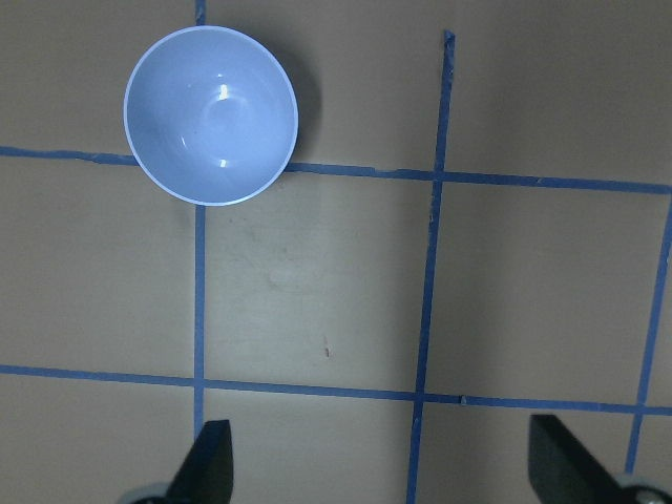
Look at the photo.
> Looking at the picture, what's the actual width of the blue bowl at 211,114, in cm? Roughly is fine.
~15 centimetres
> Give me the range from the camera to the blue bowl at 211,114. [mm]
~474 millimetres
